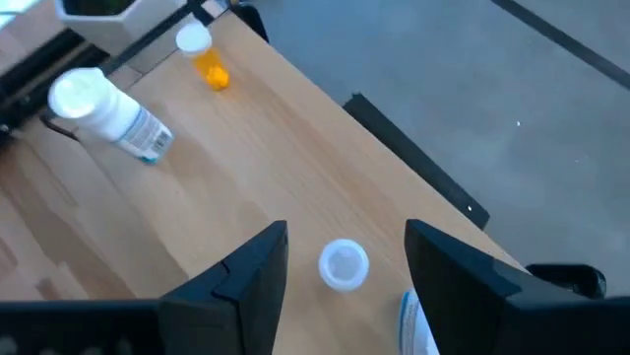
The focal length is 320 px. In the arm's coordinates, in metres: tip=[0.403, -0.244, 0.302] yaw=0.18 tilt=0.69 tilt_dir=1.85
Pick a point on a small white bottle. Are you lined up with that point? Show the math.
Small white bottle: pixel (344, 265)
Spot straight below the gripper: (351, 257)
Error right in the picture: about -0.005 m
Error up in the picture: about -0.005 m
Picture right, in the arm's axes = (cos(yaw), sin(yaw)) = (cos(0.18), sin(0.18)) = (0.984, 0.179)
Picture up, in the arm's axes = (-sin(yaw), cos(yaw)) = (-0.179, 0.984)
Move = error right * picture right + error up * picture up = -0.005 * (0.984, 0.179) + (-0.005) * (-0.179, 0.984) = (-0.004, -0.006) m
New position = tip + move = (0.403, -0.244) + (-0.004, -0.006) = (0.399, -0.250) m
Distance to move = sqrt((-0.004)^2 + (-0.006)^2) = 0.007 m
Lined up (within 0.02 m)? 0.007 < 0.02, so yes
